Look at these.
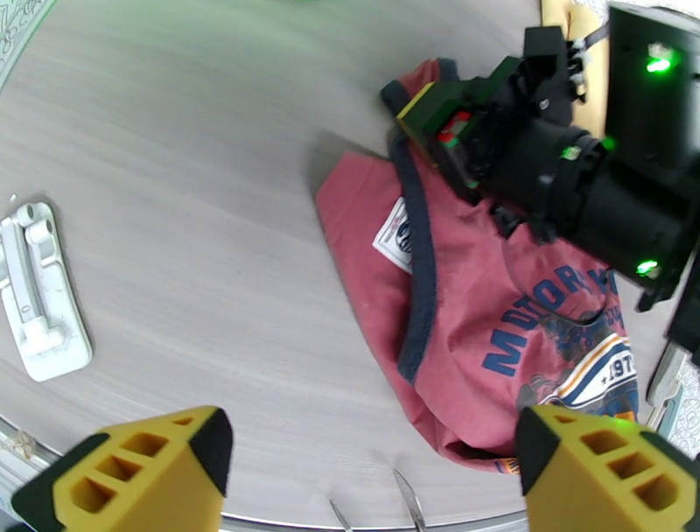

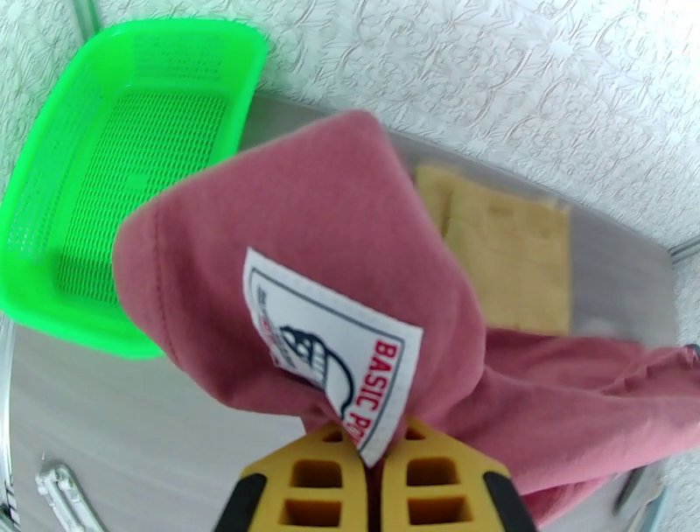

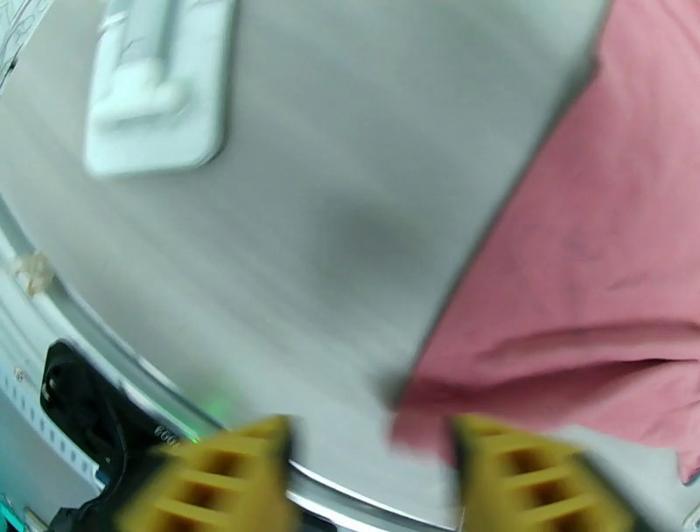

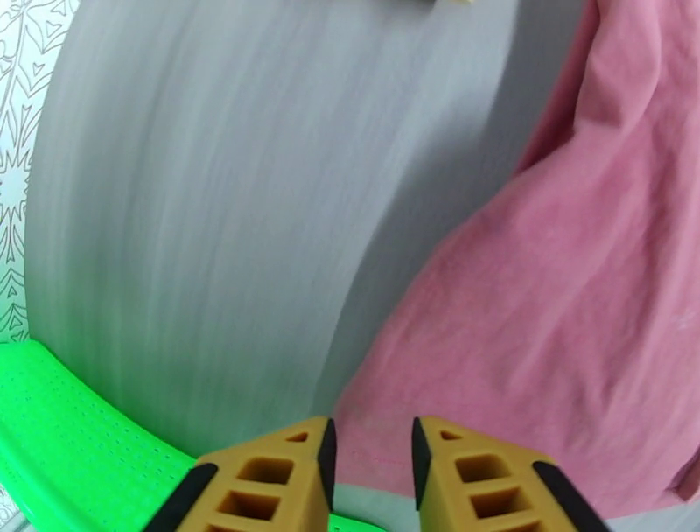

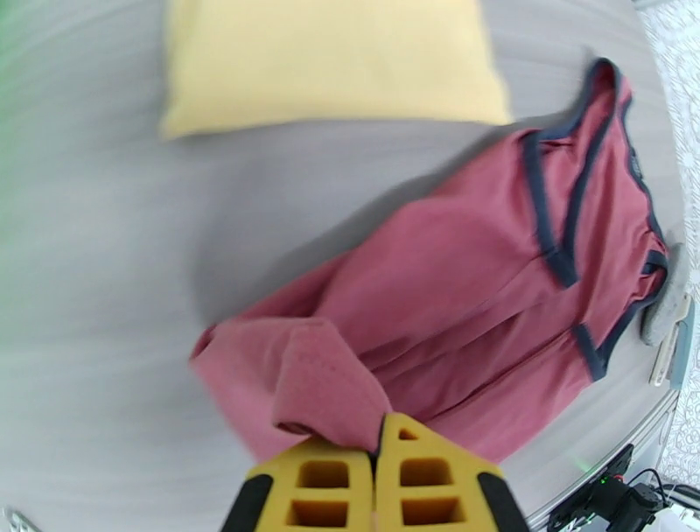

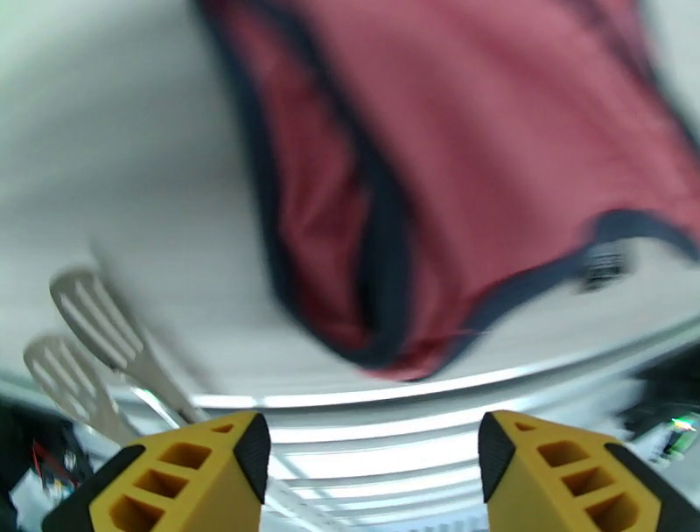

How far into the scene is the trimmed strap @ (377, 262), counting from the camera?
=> 15.3cm
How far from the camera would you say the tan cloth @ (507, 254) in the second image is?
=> 44.0cm
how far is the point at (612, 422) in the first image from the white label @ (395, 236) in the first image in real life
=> 19.2cm
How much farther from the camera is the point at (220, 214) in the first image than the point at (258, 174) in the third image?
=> 8.1cm
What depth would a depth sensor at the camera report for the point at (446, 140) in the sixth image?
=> 14.8cm
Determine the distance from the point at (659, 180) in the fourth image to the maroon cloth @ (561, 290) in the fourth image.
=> 6.6cm
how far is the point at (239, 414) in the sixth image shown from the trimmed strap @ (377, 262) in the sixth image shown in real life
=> 8.8cm
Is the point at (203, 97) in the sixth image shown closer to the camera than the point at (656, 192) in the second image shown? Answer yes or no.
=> Yes
